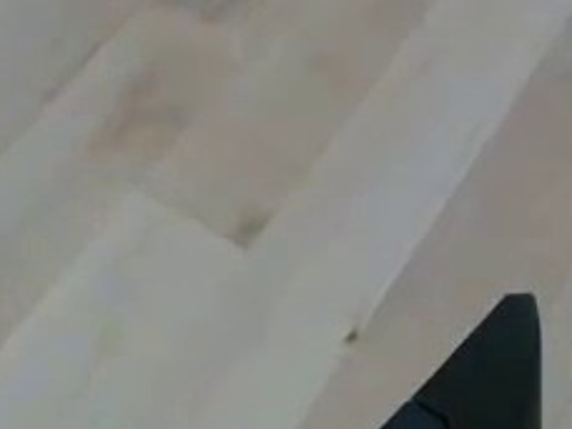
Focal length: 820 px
<question>Please report the distance between the lens and the surface at (485, 217).
[A] 16.9 cm
[B] 27.2 cm</question>
<answer>B</answer>
<question>Please report the distance between the lens and the surface at (1, 74).
[A] 33.1 cm
[B] 16.4 cm</question>
<answer>A</answer>
<question>Please report the distance between the lens and the surface at (445, 26).
[A] 61.3 cm
[B] 30.2 cm
[C] 21.2 cm
[D] 43.1 cm</question>
<answer>B</answer>
<question>Please report the distance between the lens and the surface at (314, 91).
[A] 16.0 cm
[B] 30.3 cm
[C] 108.7 cm
[D] 57.4 cm</question>
<answer>B</answer>
<question>Please report the distance between the lens and the surface at (36, 327).
[A] 46.1 cm
[B] 29.1 cm</question>
<answer>B</answer>
